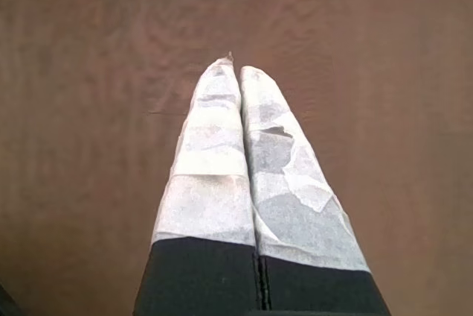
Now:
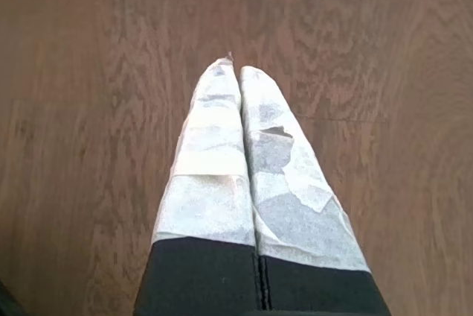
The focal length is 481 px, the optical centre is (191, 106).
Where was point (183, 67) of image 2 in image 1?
[35, 60]
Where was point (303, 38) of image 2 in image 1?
[158, 32]
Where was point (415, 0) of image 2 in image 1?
out of view
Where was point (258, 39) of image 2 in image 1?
[112, 32]
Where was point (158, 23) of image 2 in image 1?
[13, 16]
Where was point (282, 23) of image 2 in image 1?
[137, 17]
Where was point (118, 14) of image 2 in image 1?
out of view
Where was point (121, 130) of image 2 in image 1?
out of view
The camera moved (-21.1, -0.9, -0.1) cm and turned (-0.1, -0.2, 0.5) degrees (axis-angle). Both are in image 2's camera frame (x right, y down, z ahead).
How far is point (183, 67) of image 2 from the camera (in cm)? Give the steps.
In image 1: (35, 60)
Lens distortion: small
With the camera's turn undone = (35, 60) rotated by (0.1, 0.2, -0.5) degrees = (36, 61)
Disparity in x = 36 - 183 = -147 px
Pixels from centre = 36 - 191 = -155 px
Depth = (focal length * move right - pixels from centre * move ahead) / disparity = (481 * (-21.1) - (-155) * (-0.1)) / (-147) = (-10149.1 - 15.5) / (-147) = -10164.6 / (-147) = 69.1 cm
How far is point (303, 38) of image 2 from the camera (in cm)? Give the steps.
In image 1: (158, 32)
Lens distortion: small
With the camera's turn undone = (158, 32) rotated by (0.1, 0.2, -0.5) degrees = (159, 31)
Disparity in x = 159 - 303 = -144 px
Pixels from centre = 159 - 191 = -32 px
Depth = (focal length * move right - pixels from centre * move ahead) / disparity = (481 * (-21.1) - (-32) * (-0.1)) / (-144) = (-10149.1 - 3.2) / (-144) = -10152.3 / (-144) = 70.5 cm
